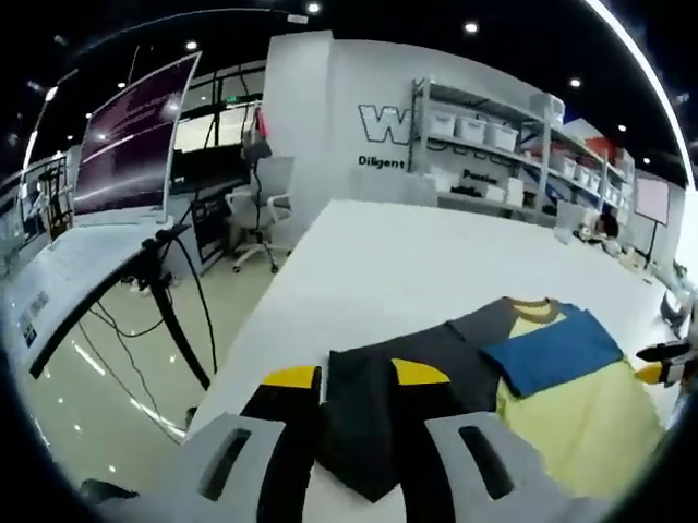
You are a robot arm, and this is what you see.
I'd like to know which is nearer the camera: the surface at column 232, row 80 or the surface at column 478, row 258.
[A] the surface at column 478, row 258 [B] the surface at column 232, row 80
A
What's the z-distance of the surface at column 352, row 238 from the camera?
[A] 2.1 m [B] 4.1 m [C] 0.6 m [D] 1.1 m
C
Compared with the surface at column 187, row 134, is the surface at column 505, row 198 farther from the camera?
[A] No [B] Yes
A
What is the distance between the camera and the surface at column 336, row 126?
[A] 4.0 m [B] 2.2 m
B
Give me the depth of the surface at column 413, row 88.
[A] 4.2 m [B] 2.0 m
B
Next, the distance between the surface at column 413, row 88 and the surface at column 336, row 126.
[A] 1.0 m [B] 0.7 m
A
